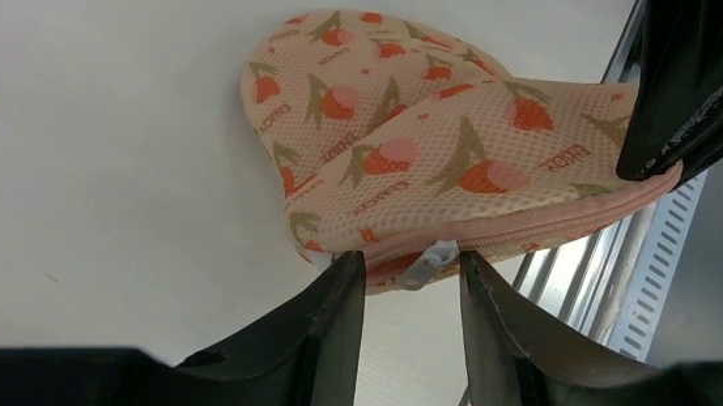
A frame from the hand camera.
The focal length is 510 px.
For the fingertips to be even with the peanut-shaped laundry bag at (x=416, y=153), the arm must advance 50 mm.
